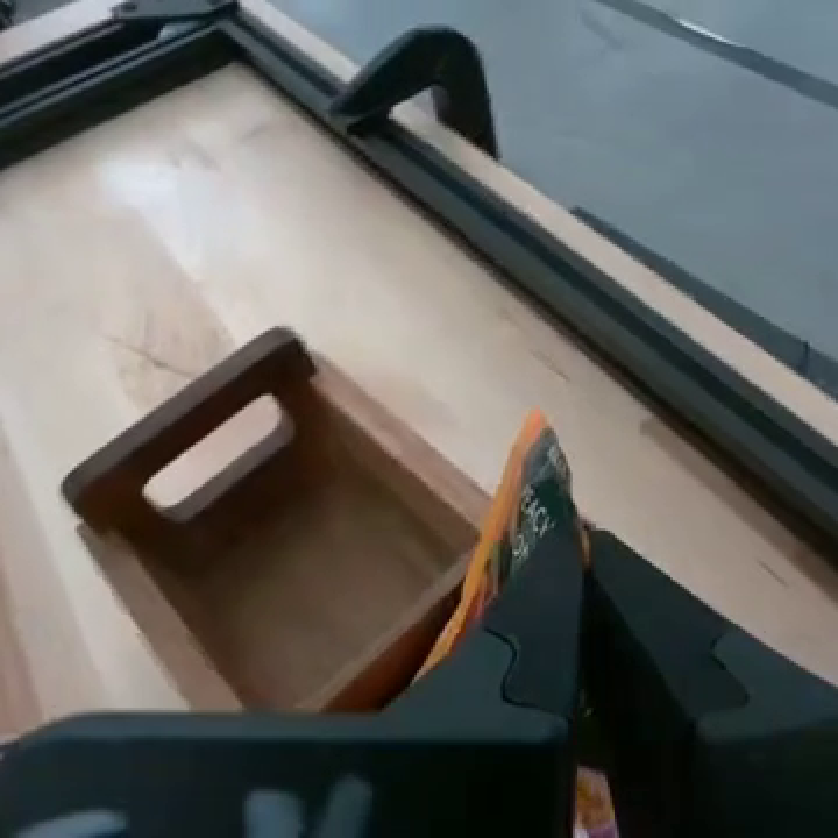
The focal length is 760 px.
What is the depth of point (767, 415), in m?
0.219
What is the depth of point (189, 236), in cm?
33.9
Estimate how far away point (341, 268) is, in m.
0.312
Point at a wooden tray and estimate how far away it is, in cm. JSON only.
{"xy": [282, 573], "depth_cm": 22.0}
